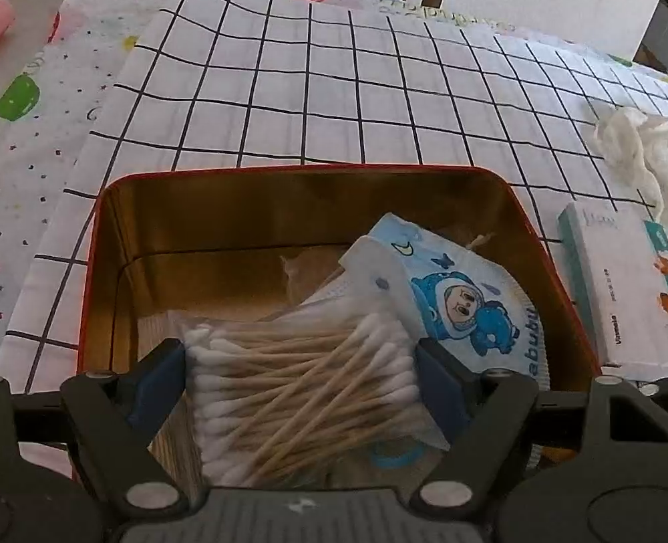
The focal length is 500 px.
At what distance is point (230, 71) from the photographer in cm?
34.5

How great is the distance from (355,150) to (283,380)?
20.9 centimetres

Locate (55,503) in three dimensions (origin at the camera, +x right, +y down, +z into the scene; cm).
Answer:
(-3.6, 3.2, 5.4)

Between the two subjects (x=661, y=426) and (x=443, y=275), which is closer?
(x=661, y=426)

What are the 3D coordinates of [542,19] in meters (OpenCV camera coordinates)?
(0.569, -0.651, 1.126)

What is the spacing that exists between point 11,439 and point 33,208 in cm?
22.7

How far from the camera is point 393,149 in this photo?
32.2 cm

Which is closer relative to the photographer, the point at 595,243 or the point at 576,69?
the point at 595,243

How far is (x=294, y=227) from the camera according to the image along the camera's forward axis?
9.17 inches

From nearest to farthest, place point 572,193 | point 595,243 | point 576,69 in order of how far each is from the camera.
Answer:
point 595,243 < point 572,193 < point 576,69

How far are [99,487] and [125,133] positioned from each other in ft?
0.891

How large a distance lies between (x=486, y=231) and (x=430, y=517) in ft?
0.641

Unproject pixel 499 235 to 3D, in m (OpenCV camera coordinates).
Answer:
(0.079, -0.016, 0.229)

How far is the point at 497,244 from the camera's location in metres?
0.231

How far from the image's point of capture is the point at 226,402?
0.135 metres

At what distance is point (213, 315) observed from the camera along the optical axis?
9.17 inches

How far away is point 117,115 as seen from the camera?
0.961 ft

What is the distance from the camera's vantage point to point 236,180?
202mm

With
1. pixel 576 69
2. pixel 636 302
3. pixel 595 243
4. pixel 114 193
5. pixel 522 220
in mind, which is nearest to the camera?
pixel 114 193

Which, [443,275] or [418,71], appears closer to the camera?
[443,275]

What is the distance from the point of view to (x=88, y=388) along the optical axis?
0.090 metres

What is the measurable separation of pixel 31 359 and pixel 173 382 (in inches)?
4.48

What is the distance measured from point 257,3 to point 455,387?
1.359 feet
